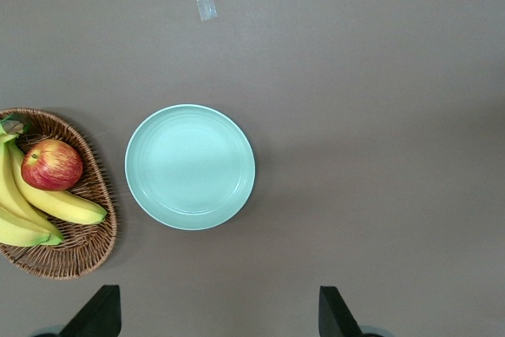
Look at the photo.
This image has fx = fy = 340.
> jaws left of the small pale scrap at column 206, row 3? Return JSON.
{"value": false}
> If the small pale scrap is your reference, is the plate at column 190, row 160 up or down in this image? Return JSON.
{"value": "down"}
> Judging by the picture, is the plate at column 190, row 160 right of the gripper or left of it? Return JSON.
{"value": "left"}
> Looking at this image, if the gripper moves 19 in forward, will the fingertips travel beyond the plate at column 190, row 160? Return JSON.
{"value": true}
